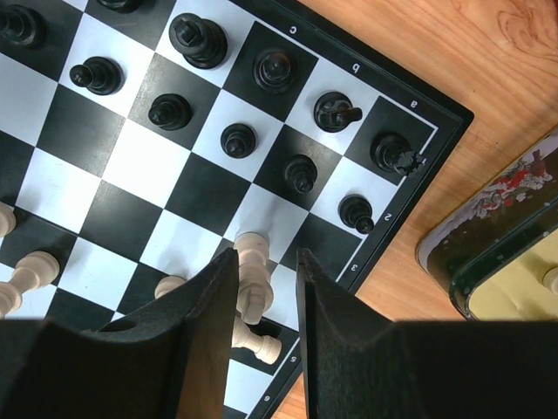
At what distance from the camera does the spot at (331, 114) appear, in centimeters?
15.9 centimeters.

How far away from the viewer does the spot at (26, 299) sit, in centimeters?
19.4 centimeters.

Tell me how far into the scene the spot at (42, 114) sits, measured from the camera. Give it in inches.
6.5 inches.

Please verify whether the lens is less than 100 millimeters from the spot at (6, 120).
No.

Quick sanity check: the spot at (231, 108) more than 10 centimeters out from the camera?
Yes.

